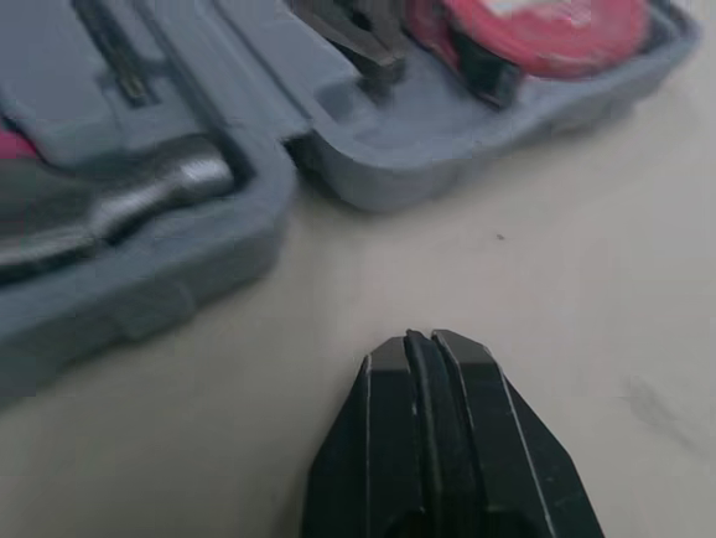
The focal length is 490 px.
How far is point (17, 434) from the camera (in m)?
0.083
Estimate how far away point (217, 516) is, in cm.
8.2
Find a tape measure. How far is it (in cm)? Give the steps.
Position in the image: (498, 42)
Endpoints: (435, 52), (634, 52)
Apparent size = 634 - 435 = 199 px
True size ≈ 5.4 cm
Depth = focal length * true size / apparent size = 490 * 5.4 / 199 = 13.3 cm
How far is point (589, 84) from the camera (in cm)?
12.2
